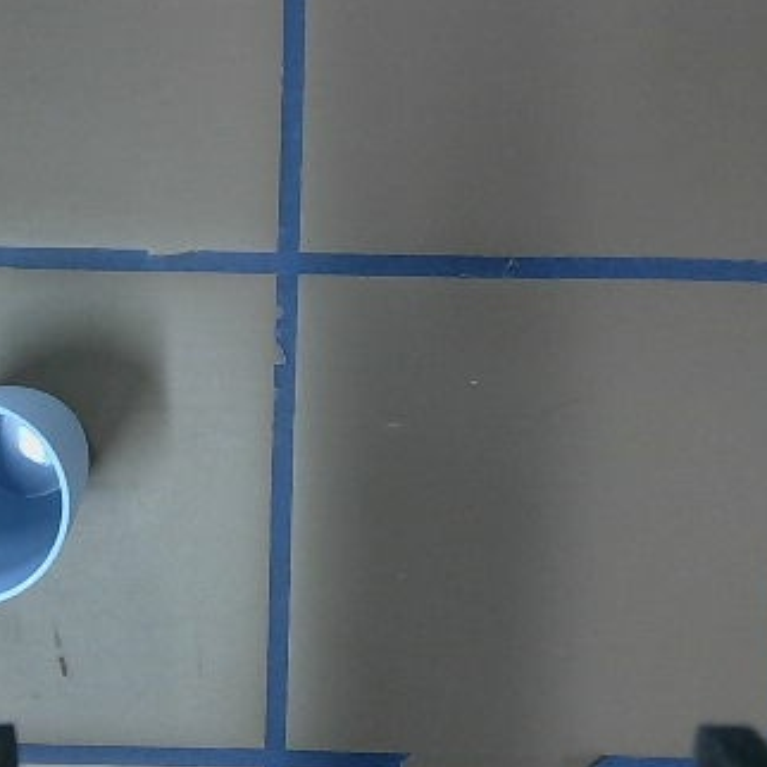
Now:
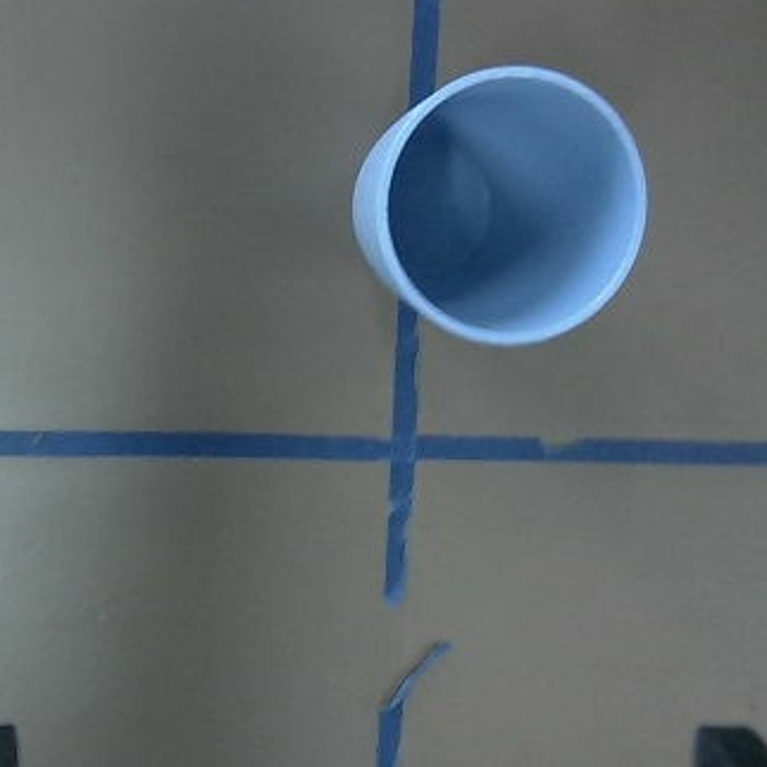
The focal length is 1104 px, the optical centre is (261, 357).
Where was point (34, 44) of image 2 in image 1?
out of view
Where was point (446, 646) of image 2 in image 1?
out of view
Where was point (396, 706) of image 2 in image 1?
out of view
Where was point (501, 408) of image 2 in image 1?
out of view
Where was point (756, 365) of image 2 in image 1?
out of view
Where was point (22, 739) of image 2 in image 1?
[486, 520]
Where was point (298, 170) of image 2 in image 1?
[738, 33]
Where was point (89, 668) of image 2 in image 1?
[544, 460]
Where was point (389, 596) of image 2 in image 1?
out of view
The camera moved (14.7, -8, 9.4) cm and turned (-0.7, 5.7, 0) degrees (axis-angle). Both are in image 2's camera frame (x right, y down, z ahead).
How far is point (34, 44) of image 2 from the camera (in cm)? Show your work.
Match in image 1: out of view, so can't triangulate
Depth by eye ≈ 39.6 cm
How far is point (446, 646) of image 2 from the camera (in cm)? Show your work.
Match in image 1: out of view, so can't triangulate
Depth by eye ≈ 44.1 cm
